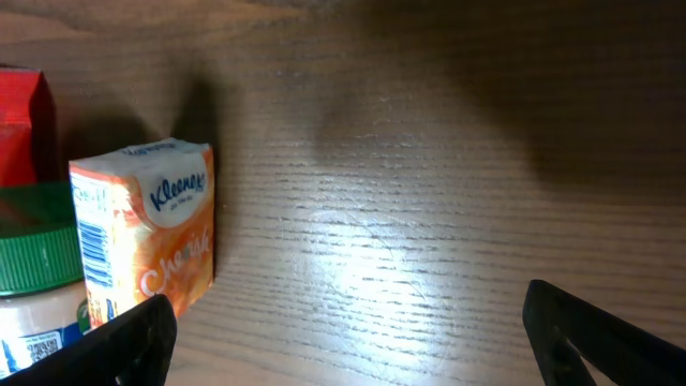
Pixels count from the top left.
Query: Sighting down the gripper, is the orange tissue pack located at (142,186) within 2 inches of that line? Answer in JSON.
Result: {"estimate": false}
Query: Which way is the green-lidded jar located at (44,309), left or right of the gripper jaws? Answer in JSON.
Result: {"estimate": "left"}
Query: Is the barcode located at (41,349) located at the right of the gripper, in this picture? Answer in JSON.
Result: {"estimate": false}
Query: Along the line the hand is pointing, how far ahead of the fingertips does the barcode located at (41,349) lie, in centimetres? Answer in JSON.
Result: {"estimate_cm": 2.5}
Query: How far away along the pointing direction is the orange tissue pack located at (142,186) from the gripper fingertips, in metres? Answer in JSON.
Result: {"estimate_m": 0.035}
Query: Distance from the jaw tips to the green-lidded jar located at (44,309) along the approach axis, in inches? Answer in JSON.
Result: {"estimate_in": 1.1}
